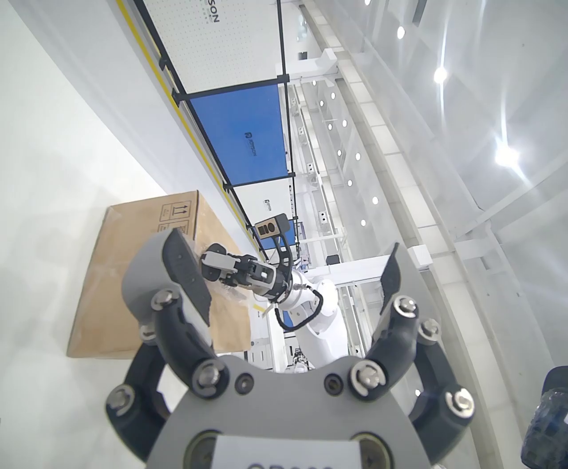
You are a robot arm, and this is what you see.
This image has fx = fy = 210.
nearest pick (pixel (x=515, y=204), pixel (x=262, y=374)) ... pixel (x=262, y=374)
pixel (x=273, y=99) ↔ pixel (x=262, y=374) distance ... 2.72 m
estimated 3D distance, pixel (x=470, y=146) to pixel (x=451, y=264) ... 2.48 m
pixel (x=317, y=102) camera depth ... 7.34 m
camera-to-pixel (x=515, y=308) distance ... 3.52 m
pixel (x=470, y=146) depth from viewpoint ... 3.82 m
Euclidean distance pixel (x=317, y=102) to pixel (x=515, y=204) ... 6.44 m
